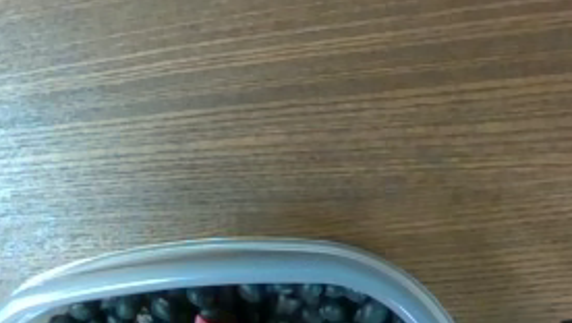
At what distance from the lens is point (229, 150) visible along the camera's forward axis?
0.887 feet

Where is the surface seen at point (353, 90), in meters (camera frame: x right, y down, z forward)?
(0.026, -0.028, 0.259)

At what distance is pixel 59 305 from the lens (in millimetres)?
207

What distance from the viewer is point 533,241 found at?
249mm

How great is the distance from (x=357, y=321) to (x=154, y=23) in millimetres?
143

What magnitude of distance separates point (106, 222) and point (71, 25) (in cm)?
8.6

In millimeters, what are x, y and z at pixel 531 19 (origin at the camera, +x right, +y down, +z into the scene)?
(89, -52, 245)

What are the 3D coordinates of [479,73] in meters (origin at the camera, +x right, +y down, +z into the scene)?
(0.071, -0.033, 0.250)

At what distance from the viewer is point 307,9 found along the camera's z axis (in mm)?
261

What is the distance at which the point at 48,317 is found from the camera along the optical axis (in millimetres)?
218

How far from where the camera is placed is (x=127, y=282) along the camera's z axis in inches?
7.88

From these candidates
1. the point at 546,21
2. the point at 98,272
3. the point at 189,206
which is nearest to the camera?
the point at 98,272

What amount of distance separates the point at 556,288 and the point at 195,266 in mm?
133

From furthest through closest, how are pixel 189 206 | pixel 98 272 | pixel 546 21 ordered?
pixel 189 206 > pixel 546 21 > pixel 98 272

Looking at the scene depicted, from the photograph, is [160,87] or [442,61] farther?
[160,87]

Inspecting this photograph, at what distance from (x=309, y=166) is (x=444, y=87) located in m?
0.059

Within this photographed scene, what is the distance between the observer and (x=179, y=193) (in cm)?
27.5

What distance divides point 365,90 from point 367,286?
0.093 m

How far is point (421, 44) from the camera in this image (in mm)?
253

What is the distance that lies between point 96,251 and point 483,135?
0.163 meters

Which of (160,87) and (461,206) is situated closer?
(461,206)

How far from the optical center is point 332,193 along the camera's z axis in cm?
26.3

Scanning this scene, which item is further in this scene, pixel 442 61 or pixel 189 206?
pixel 189 206
